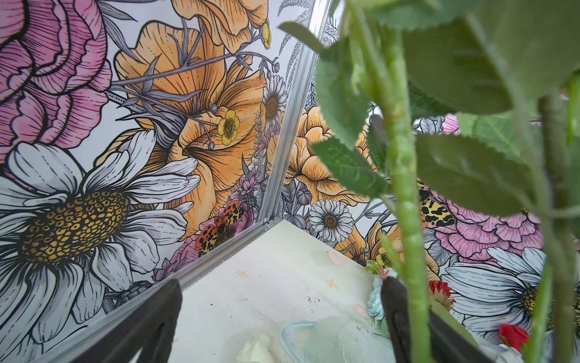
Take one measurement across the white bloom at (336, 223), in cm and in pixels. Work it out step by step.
Physical size ~ 12.1 cm
Edge pixels: (309, 223), (353, 224)
Apparent size = sqrt((353 - 309)**2 + (224 - 223)**2) = 44 px
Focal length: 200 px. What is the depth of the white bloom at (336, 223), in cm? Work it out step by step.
Depth = focal length * physical size / apparent size = 200 * 12.1 / 44 = 55.0 cm
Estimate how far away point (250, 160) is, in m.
0.498
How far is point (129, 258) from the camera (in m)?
0.321
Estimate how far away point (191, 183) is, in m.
0.368
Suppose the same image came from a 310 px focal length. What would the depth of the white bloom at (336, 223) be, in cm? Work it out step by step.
Depth = focal length * physical size / apparent size = 310 * 12.1 / 44 = 85.2 cm
